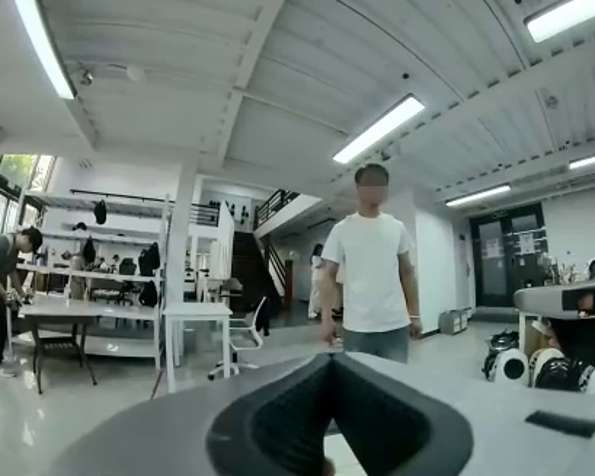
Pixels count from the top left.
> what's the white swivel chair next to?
a white table
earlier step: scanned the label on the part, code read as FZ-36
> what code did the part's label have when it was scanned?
FZ-36
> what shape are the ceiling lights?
long, thin rectangles
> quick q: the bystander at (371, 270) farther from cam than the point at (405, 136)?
Nope.
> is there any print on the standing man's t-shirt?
no, it looks plain white with no print on it.
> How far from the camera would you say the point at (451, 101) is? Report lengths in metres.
1.83 meters.
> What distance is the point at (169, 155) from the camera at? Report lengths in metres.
2.91 meters.
